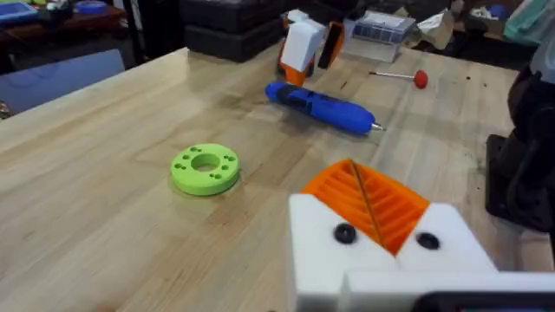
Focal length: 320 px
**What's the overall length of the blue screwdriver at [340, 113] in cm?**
around 22.0 cm

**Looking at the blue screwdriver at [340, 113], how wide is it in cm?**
4.0 cm

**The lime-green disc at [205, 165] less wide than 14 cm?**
yes

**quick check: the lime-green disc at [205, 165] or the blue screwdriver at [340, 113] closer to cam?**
The lime-green disc is the nearer one.

